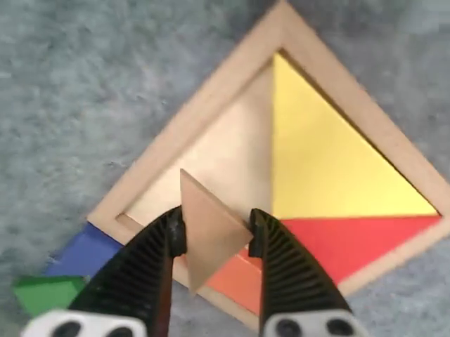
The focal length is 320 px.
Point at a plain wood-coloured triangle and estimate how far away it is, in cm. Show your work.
Pixel: (207, 239)
Edge pixels: (186, 230), (247, 226)
Span in the image = sqrt((247 - 186)^2 + (230 - 226)^2) = 61 px
Real span: about 2.4 cm
Depth = focal length * real span / span in the image = 320 * 2.4 / 61 = 12.6 cm
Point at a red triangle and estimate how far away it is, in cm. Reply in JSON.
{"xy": [351, 242], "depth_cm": 15.7}
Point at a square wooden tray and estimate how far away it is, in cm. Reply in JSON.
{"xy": [204, 105], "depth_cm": 12.3}
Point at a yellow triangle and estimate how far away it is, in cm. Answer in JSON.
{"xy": [330, 155], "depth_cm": 13.3}
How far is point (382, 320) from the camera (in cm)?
20.4
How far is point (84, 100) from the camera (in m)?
0.13
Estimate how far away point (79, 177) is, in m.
0.15
